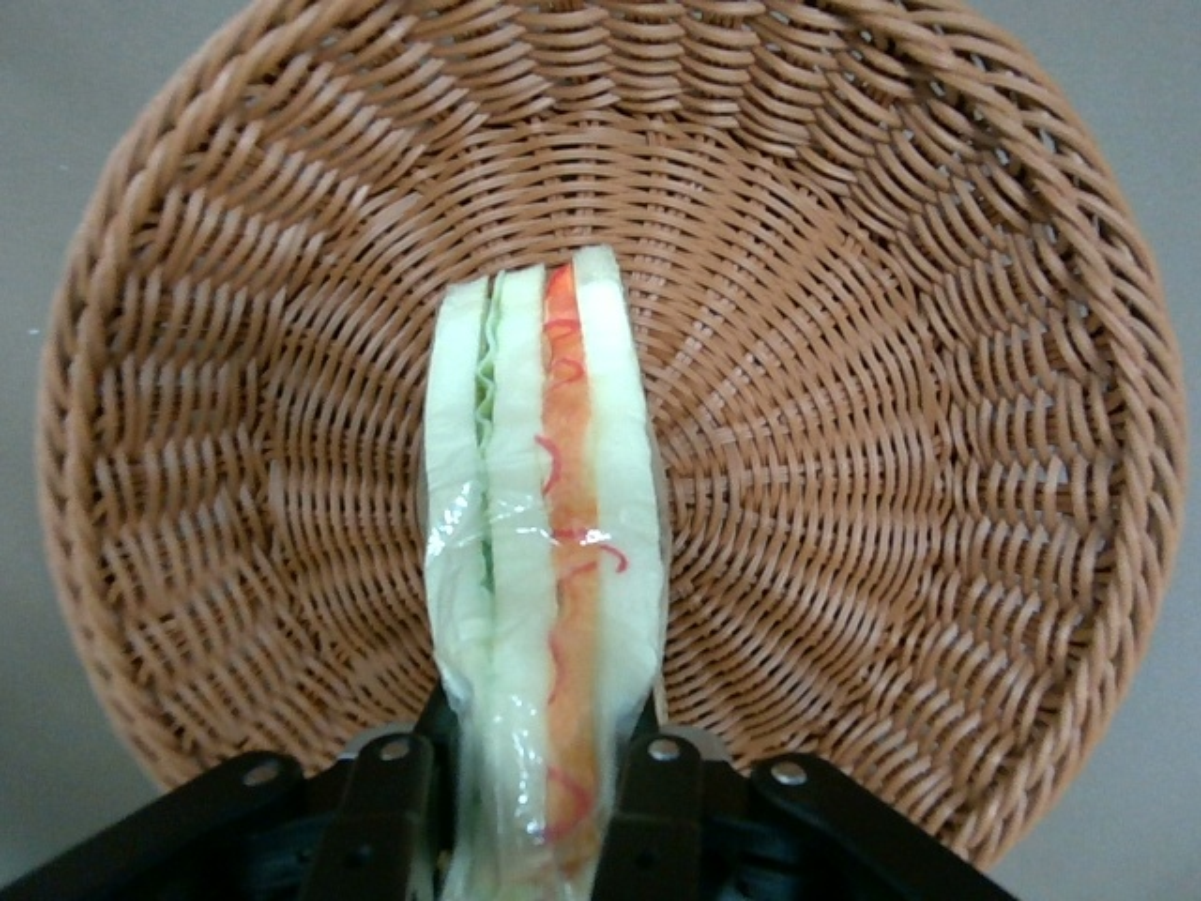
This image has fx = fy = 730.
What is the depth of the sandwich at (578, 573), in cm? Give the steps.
True span ~ 4.6 cm
Endpoints: (424, 575), (666, 572)
Span in the image = sqrt((666 - 424)**2 + (575 - 572)**2) = 242 px
Depth = focal length * true span / span in the image = 730 * 4.6 / 242 = 13.9 cm
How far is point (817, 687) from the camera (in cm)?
23.9
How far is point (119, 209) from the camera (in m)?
0.176
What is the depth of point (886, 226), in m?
0.209
